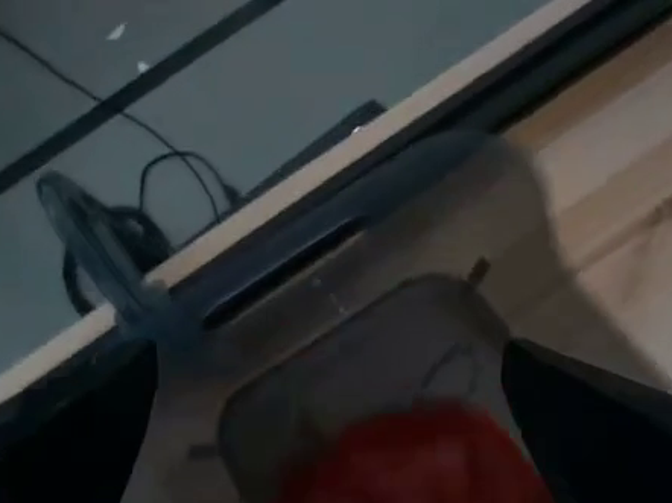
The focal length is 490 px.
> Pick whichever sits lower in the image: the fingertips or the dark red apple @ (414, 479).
In the image, the dark red apple @ (414, 479) appears lower than the fingertips.
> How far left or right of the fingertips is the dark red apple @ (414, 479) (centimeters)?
Just about 2.3 cm right.
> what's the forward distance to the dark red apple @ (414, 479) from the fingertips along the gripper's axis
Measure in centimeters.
Roughly 1.2 cm ahead of the tips.
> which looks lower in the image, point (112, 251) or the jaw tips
The jaw tips are lower in the image.
